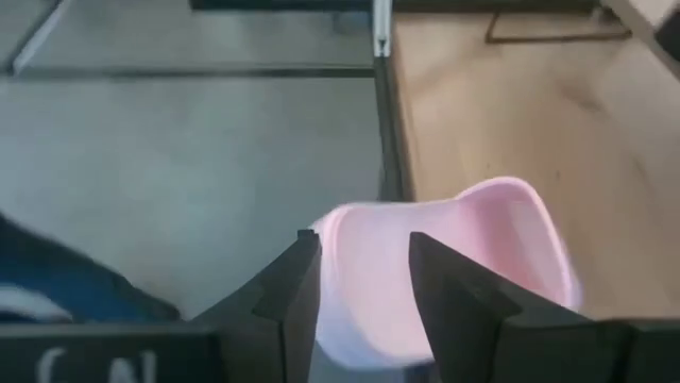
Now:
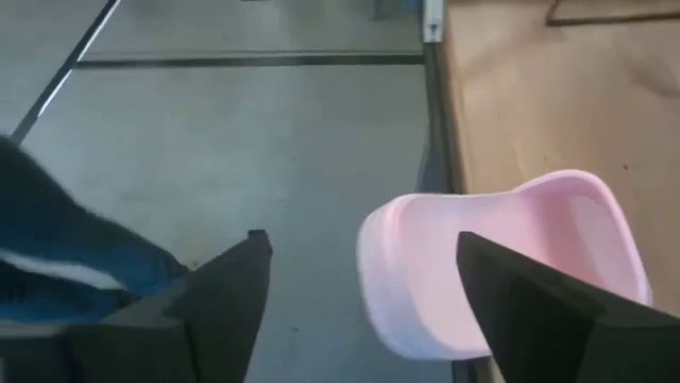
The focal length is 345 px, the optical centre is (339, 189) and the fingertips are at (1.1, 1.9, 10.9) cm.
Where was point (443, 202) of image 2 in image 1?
[384, 211]
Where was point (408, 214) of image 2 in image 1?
[346, 225]
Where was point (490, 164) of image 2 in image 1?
[437, 172]
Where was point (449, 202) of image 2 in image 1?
[391, 211]
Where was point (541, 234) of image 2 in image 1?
[482, 239]
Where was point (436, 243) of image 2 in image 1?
[378, 252]
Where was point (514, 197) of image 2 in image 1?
[455, 204]
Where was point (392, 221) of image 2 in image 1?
[330, 233]
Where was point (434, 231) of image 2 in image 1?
[375, 240]
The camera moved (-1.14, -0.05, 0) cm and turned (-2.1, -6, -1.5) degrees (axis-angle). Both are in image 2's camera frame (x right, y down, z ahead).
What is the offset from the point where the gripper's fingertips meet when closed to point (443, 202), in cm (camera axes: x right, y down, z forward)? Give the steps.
In image 1: (384, 211)
Lens distortion: small
With the camera's turn undone = (384, 211) rotated by (2.1, 6, 1.5) degrees = (421, 200)
Parallax in x = 421 − 443 = -22 px
Pixels from centre = 421 − 339 = 82 px
Depth = (focal length × move right − pixels from centre × move ahead) / parallax = (345 × (-1.14) − 82 × 0) / (-22) = (-393.3 − 0) / (-22) = -393.3 / (-22) = 17.9 cm
Right of the camera = (x − centre x) × depth / focal length = (443 − 339) × 17.9 / 345 = 5.4 cm
Down from the camera = (y − centre y) × depth / focal length = (202 − 189) × 17.9 / 345 = 0.7 cm
Offset = (right, down, depth) − fingertips = (5.4, 0.7, 17.9) − (1.1, 1.9, 10.9) = (4.3, -1.2, 7.0) cm
Between the fingers? no
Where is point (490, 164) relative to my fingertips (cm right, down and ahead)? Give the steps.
In image 1: (437, 172)
Lens distortion: small
With the camera's turn undone = (437, 172) rotated by (2.1, 6, 1.5) degrees = (478, 162)
Parallax in x = 478 − 490 = -12 px
Pixels from centre = 478 − 339 = 139 px
Depth = (focal length × move right − pixels from centre × move ahead) / parallax = (345 × (-1.14) − 139 × 0) / (-12) = (-393.3 − 0) / (-12) = -393.3 / (-12) = 32.8 cm
Right of the camera = (x − centre x) × depth / focal length = (490 − 339) × 32.8 / 345 = 14.4 cm
Down from the camera = (y − centre y) × depth / focal length = (164 − 189) × 32.8 / 345 = -2.4 cm
Offset = (right, down, depth) − fingertips = (14.4, -2.4, 32.8) − (1.1, 1.9, 10.9) = (13.3, -4.3, 21.9) cm
Between the fingers? no
